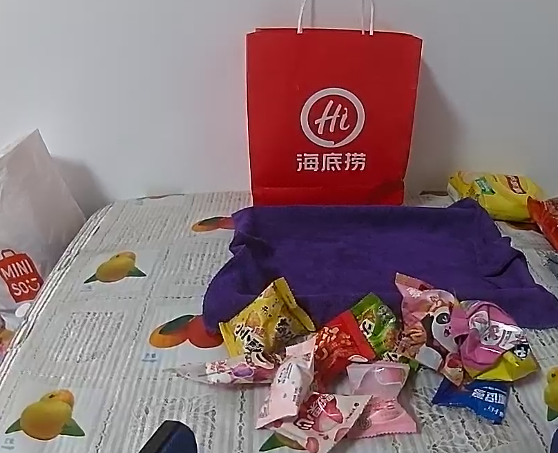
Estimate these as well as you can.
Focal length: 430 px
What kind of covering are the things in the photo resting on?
They are resting on a pale tablecloth printed with fruit.
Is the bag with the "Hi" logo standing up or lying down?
It is standing upright against the wall.
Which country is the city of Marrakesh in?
Marrakesh is in Morocco.
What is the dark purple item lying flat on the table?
It is a piece of cloth that looks like a towel.
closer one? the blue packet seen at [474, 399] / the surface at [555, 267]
The blue packet seen at [474, 399].
